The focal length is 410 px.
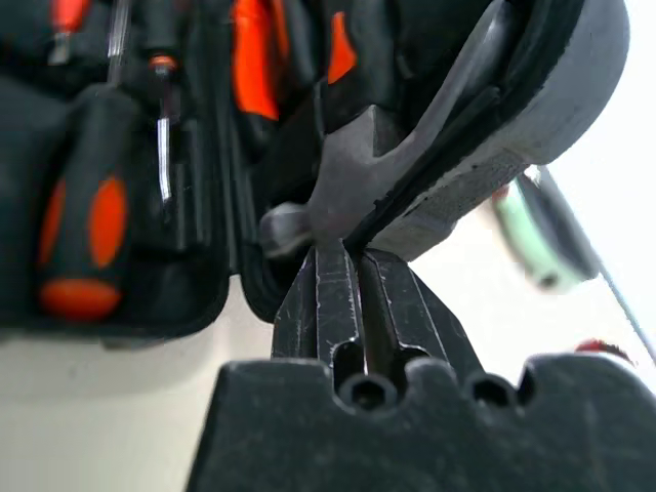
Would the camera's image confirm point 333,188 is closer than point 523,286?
Yes

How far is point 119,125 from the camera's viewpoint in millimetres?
178

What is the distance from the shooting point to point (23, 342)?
129 millimetres

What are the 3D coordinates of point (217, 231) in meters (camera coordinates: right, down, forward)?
(-0.046, -0.004, 0.176)

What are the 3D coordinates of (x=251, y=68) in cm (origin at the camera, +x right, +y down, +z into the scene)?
(-3.4, -8.1, 19.0)

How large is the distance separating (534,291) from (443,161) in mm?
420

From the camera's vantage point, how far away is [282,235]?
148 millimetres

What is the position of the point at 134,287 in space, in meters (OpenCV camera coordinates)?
(-0.071, 0.017, 0.152)

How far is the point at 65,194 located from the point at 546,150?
147 mm

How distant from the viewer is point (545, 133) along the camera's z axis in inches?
3.44

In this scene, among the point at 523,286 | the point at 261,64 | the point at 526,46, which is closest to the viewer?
the point at 526,46

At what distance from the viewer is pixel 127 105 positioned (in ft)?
0.615

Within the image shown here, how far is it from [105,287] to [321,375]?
4.32 inches

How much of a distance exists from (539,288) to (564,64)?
1.462ft

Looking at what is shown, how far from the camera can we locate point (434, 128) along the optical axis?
3.53 inches

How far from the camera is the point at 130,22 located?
8.15 inches

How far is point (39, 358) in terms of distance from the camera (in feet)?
0.426

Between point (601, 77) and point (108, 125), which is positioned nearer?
point (601, 77)

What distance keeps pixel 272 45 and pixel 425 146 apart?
0.122 meters

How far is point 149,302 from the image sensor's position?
15.1 centimetres

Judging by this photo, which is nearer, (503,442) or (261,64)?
(503,442)

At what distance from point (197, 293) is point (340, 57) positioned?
0.104 meters

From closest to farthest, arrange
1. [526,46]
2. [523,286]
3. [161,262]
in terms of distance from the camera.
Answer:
[526,46] < [161,262] < [523,286]
